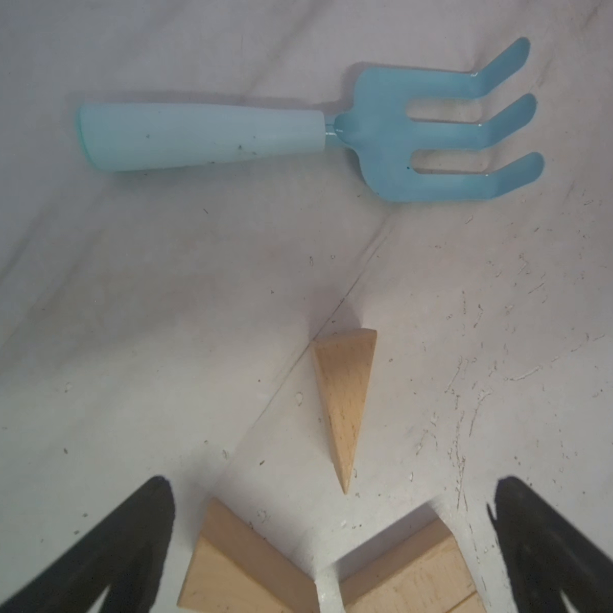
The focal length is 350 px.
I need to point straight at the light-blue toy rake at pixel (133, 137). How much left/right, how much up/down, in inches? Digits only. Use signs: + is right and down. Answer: (-3.4, -3.2)
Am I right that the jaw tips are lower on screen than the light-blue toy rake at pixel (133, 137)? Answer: yes
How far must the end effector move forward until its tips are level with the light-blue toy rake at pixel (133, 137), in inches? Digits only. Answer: 3.7
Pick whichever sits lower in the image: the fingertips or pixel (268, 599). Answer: pixel (268, 599)
